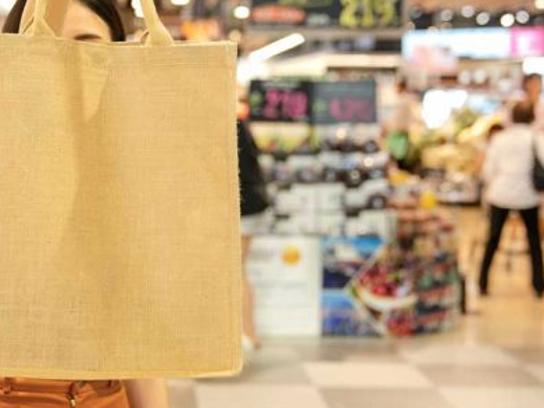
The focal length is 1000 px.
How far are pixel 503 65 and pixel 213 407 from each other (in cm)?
2372

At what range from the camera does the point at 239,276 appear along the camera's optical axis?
1.20m

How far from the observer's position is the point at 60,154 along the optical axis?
1168mm

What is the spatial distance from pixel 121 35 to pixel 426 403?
398 centimetres

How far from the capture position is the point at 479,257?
10.9 metres

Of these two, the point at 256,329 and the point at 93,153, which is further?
the point at 256,329

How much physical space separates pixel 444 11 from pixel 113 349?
31.4 meters

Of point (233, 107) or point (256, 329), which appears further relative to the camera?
point (256, 329)

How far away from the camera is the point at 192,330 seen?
1193 millimetres

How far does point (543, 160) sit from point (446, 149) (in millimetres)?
3561

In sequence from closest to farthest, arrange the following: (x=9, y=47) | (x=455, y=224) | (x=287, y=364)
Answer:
(x=9, y=47), (x=287, y=364), (x=455, y=224)

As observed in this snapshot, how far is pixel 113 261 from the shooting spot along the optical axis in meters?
1.19

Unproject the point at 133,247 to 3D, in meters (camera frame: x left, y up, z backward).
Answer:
(0.16, -0.05, -1.19)

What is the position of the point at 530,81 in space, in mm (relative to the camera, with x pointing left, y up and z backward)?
(-2481, 1178, -9518)

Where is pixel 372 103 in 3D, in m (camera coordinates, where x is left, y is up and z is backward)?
(-0.69, 0.69, -6.82)

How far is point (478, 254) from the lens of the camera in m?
11.1

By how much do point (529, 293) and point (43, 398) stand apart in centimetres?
767

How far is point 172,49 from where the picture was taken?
1.16 metres

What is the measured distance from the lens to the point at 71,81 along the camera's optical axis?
45.8 inches

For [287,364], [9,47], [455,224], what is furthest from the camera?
[455,224]

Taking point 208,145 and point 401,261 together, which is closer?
point 208,145

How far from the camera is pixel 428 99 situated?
23.0 m

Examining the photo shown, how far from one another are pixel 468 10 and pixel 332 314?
2461 centimetres
